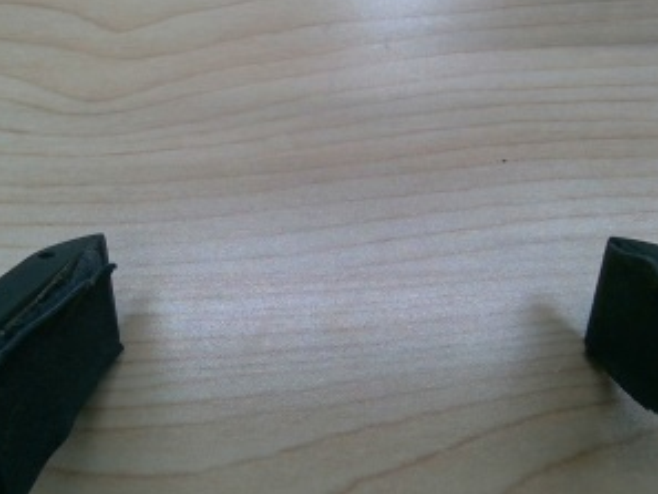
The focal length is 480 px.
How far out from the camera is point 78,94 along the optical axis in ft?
0.39

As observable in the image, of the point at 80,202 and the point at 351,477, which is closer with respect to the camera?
the point at 351,477

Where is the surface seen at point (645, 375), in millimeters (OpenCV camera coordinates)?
(47, 19, 74)

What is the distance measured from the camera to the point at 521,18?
13.7 centimetres

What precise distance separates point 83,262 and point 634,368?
87 millimetres

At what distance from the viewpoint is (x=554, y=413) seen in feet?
0.31

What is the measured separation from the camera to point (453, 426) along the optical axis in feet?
0.30

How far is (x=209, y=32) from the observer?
130 millimetres

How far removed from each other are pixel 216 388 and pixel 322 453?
0.02m

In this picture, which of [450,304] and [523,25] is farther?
[523,25]

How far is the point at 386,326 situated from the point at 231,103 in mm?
68

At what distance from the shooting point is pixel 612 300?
7.8 cm

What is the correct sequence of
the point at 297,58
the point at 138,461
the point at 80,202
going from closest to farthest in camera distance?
the point at 138,461 < the point at 80,202 < the point at 297,58

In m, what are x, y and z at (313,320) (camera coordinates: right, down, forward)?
(-0.003, 0.015, 0.099)

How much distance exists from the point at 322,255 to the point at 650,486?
0.07 metres

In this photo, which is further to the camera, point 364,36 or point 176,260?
point 364,36

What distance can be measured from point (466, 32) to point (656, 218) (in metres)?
0.07

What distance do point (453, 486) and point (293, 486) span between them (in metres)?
0.03

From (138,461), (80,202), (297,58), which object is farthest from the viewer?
(297,58)

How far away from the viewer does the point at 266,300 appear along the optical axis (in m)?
0.10

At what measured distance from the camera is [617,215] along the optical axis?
11.2 centimetres

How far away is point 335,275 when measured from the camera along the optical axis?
0.10 m

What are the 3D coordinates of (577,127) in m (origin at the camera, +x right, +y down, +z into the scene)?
(0.061, -0.030, 0.122)
